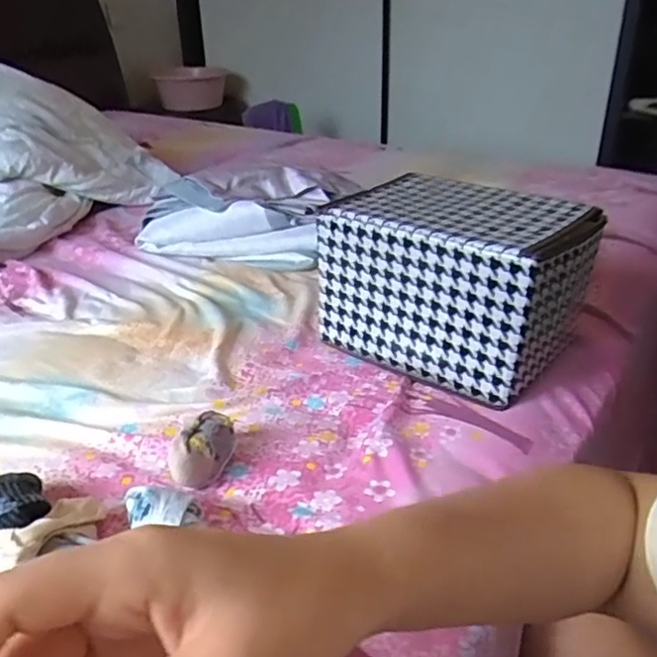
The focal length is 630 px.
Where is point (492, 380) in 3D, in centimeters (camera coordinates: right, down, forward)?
(17.0, 5.4, 65.8)

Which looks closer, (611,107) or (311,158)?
(311,158)

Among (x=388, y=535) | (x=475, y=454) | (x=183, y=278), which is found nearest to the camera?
(x=388, y=535)

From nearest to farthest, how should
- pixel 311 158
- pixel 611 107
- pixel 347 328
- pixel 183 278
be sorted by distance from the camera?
pixel 347 328 < pixel 183 278 < pixel 311 158 < pixel 611 107

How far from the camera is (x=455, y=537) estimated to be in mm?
264

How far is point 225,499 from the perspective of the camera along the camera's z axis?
0.55m

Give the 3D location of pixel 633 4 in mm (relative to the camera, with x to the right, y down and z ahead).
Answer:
(976, -1036, 2026)

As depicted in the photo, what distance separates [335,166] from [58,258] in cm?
92.8

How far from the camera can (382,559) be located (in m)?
0.23

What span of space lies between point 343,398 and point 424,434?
103mm

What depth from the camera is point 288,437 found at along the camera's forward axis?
61.9 cm

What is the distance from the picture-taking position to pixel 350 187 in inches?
48.12

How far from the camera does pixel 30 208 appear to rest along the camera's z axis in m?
1.15

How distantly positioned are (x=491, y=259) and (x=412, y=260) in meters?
0.09

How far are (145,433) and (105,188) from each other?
2.662ft

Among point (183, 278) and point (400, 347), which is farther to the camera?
point (183, 278)

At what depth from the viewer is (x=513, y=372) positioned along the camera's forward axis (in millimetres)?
642

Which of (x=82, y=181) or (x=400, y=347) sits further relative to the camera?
(x=82, y=181)

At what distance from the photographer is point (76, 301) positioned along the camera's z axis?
2.997 ft

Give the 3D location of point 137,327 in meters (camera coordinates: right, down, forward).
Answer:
(-0.250, -0.002, 0.827)

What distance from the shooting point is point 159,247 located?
1.05m

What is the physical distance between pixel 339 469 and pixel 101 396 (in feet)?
0.90

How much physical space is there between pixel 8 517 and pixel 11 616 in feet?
1.06
